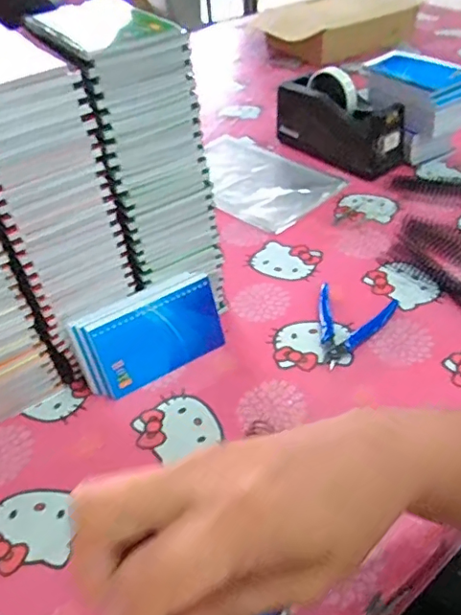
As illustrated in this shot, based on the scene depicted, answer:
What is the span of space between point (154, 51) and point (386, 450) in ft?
1.168

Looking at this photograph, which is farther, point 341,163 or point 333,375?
point 341,163

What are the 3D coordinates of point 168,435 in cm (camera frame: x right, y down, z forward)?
(-5.8, 11.9, 48.8)

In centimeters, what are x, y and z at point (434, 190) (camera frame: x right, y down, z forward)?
(28.3, -16.1, 76.3)

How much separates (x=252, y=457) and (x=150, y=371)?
1.219 ft

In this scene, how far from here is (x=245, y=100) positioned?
3.624 ft

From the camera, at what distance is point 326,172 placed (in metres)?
0.823

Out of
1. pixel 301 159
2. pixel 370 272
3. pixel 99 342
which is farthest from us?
pixel 301 159

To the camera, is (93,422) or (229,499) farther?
(93,422)

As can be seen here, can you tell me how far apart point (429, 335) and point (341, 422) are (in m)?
0.388

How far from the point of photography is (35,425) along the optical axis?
0.502 meters

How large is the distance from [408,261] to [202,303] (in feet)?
0.893

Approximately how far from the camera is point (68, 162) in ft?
1.364

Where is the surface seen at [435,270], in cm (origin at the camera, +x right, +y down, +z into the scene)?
(23.7, -4.1, 62.9)

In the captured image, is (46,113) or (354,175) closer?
(46,113)

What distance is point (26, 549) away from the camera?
411 mm

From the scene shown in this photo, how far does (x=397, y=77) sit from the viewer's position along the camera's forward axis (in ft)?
2.586

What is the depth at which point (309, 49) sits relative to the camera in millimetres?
1194

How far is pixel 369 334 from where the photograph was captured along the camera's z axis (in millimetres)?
565

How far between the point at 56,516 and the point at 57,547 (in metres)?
0.025

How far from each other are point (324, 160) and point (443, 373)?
443mm

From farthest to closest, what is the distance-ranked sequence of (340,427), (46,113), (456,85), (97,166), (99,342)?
(456,85) > (99,342) > (97,166) > (46,113) > (340,427)

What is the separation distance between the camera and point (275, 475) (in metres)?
0.164
